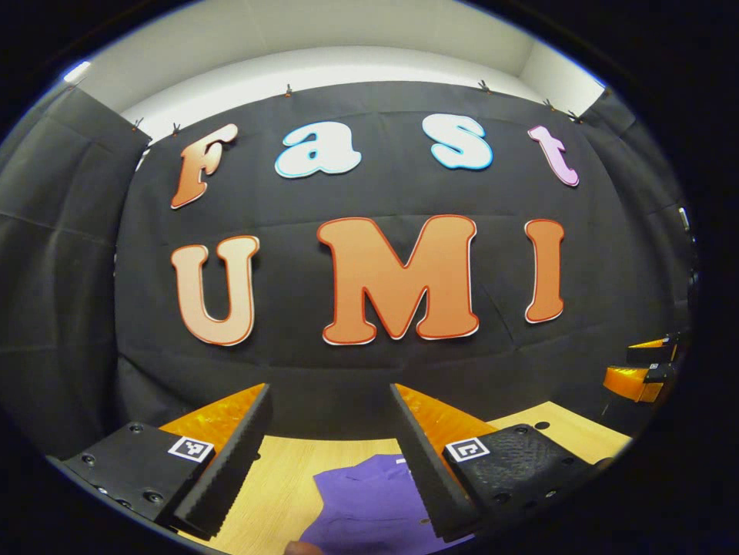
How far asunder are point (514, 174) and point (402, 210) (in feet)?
1.341

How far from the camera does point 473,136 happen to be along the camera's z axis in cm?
60.5

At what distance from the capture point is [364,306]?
577 mm

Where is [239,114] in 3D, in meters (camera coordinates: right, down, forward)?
(-0.462, -0.733, 0.652)

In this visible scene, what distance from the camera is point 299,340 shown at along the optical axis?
0.587 metres

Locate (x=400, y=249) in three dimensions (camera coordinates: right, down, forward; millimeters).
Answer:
(75, -76, 581)

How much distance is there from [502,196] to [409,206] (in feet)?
0.955

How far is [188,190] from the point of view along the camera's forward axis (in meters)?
0.629

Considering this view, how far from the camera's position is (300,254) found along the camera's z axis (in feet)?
1.929

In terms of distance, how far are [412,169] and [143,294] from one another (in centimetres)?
98.4

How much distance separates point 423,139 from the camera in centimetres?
61.2

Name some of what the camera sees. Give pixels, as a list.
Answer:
- garment (367, 505)
- wooden table (291, 494)

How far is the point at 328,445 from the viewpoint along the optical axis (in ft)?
2.029

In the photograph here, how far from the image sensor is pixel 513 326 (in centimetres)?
58.8

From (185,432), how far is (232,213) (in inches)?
27.42
